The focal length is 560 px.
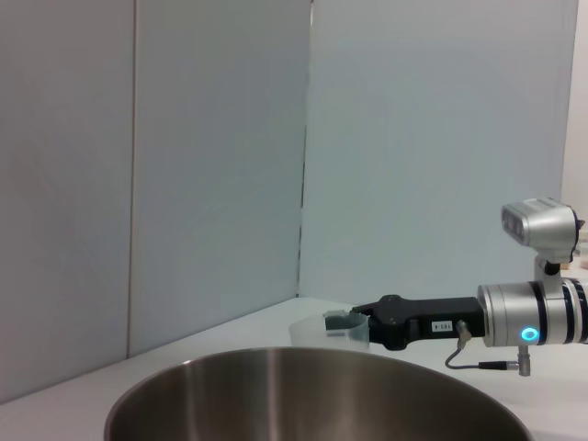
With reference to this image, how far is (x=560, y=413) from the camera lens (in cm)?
52.5

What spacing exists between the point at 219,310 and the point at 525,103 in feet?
1.651

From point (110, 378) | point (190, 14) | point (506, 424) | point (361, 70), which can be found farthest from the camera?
point (361, 70)

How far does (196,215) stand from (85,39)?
0.804 feet

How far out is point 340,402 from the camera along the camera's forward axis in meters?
0.388

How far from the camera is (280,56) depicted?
0.835 metres

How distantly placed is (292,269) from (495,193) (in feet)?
1.107

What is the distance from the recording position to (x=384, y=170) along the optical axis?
34.21 inches

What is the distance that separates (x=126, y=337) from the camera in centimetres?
61.7

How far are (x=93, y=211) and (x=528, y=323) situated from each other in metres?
0.420

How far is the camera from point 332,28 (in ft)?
2.928

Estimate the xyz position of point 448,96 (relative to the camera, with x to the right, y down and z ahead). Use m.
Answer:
(0.233, -0.183, 0.815)

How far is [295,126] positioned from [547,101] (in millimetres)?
361

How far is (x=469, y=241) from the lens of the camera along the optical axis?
2.681 ft

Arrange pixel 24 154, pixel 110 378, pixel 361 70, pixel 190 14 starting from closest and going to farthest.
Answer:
pixel 24 154 < pixel 110 378 < pixel 190 14 < pixel 361 70

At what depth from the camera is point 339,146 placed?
90.1cm

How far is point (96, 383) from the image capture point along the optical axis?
21.74 inches

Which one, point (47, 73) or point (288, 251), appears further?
point (288, 251)

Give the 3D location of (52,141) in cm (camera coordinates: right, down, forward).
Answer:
(-21.4, -7.5, 51.5)

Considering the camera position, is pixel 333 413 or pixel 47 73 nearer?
pixel 333 413

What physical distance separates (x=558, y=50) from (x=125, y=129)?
1.855 ft

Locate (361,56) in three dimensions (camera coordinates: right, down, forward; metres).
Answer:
(0.114, -0.259, 0.872)
